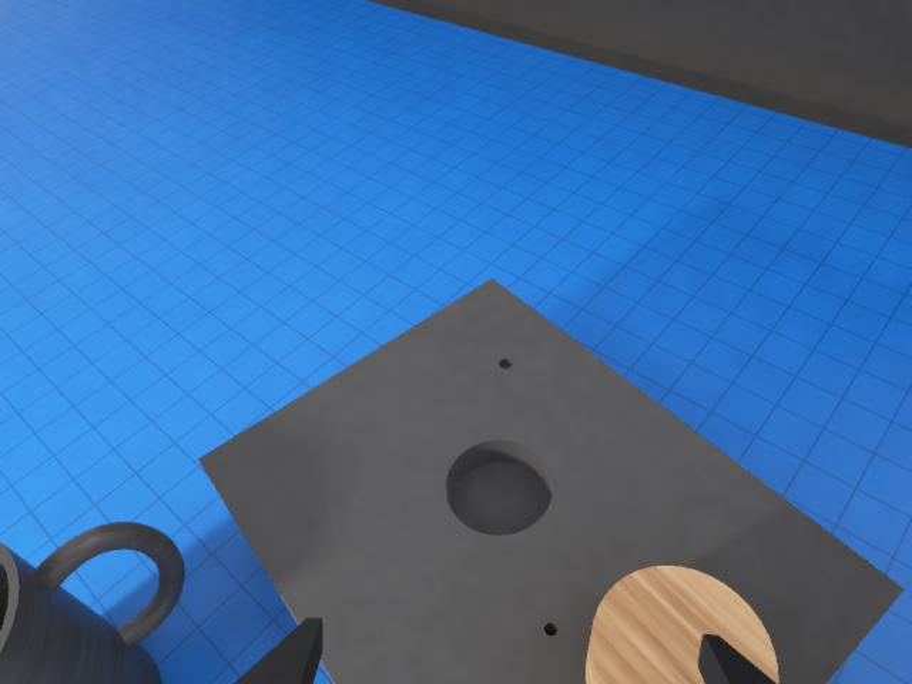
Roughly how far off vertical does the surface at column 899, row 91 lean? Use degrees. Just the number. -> 0
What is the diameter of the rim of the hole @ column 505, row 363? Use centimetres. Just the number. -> 0.6
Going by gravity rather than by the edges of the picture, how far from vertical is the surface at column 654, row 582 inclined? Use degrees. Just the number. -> 90
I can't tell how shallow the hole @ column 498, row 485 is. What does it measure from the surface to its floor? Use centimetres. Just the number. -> 1.7
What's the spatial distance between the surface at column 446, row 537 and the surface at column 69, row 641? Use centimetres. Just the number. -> 13.2
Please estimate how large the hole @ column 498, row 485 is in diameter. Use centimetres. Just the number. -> 4.2
